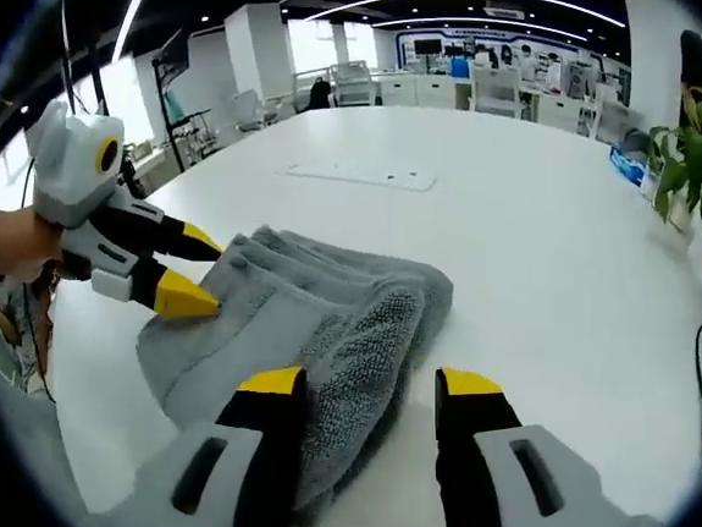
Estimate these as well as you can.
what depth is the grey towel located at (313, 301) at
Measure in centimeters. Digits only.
16.1
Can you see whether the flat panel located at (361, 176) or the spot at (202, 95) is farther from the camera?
spot at (202, 95)
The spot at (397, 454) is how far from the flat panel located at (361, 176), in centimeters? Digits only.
34.5
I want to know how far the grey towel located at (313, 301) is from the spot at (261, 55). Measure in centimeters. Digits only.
473.3
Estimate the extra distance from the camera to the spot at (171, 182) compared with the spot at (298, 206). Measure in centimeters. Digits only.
27.9
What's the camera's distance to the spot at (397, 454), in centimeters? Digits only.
11.5
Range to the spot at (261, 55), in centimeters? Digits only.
305.7
